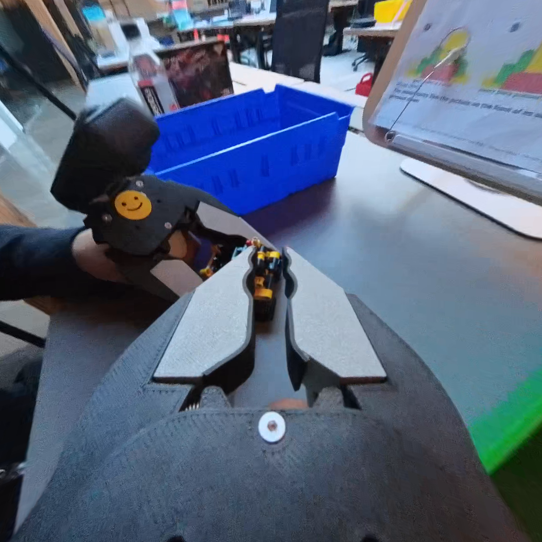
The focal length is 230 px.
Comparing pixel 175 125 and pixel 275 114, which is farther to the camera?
pixel 275 114

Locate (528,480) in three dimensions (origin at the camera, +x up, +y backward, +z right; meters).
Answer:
(-0.131, -0.142, 0.161)

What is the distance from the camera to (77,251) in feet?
0.750

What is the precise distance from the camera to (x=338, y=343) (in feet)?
0.242

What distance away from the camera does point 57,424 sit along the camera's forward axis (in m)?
0.190

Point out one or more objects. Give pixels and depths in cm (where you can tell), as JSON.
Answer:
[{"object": "model", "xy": [217, 264]}, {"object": "monitor", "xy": [469, 88], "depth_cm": 24.3}, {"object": "flat stand", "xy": [469, 190], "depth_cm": 31.8}, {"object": "blue bin", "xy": [249, 164], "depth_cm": 28.8}]

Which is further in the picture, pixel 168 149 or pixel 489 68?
pixel 168 149

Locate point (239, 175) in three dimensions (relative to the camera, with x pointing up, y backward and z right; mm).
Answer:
(123, -293, -41)

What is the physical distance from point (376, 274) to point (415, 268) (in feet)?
0.141

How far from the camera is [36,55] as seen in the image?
4157 millimetres

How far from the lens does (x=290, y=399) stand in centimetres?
18.4

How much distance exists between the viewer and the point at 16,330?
0.749 m

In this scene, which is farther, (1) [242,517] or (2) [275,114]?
(2) [275,114]

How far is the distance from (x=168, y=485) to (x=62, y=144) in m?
4.699

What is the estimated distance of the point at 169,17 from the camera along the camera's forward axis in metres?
4.848

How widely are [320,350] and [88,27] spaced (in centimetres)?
693.7

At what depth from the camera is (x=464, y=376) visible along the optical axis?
0.181m

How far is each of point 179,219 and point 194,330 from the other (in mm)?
148
